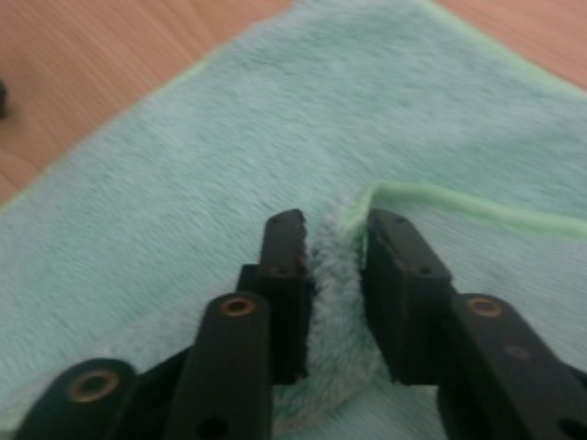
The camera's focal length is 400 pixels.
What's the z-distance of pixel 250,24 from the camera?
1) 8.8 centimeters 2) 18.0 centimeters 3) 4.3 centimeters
2

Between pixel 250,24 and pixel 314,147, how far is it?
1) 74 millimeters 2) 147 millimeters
1

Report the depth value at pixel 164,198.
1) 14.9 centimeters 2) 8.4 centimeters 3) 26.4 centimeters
1

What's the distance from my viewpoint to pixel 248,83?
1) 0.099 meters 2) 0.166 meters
2

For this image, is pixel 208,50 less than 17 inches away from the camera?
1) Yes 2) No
1

